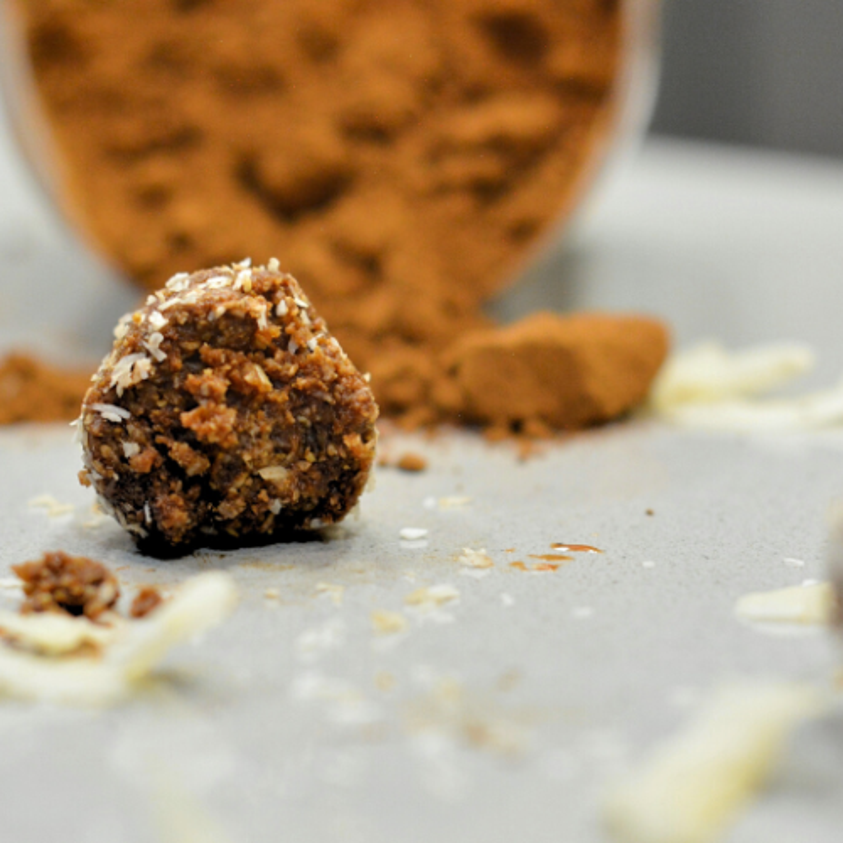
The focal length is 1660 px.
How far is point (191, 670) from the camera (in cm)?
13.9
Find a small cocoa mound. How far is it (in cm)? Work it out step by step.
Pixel: (558, 370)
Endpoints: (454, 383), (666, 353)
Apparent size = sqrt((666 - 454)^2 + (383 - 353)^2) = 214 px
Physical size: about 2.7 cm
Distance = focal length * physical size / apparent size = 1660 * 2.7 / 214 = 20.9 cm
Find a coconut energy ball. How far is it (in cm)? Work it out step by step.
Pixel: (228, 415)
Endpoints: (86, 459), (359, 375)
Apparent size = sqrt((359 - 86)^2 + (459 - 375)^2) = 286 px
Physical size: about 2.7 cm
Distance = focal length * physical size / apparent size = 1660 * 2.7 / 286 = 15.7 cm
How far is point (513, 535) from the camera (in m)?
0.168
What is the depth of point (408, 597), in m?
0.151
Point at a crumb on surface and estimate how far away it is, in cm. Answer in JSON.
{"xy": [68, 585], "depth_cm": 14.8}
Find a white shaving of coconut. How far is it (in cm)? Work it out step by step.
Pixel: (727, 373)
Endpoints: (653, 386), (813, 358)
Apparent size = sqrt((813 - 653)^2 + (386 - 358)^2) = 162 px
Physical size: about 2.2 cm
Distance = focal length * physical size / apparent size = 1660 * 2.2 / 162 = 22.5 cm
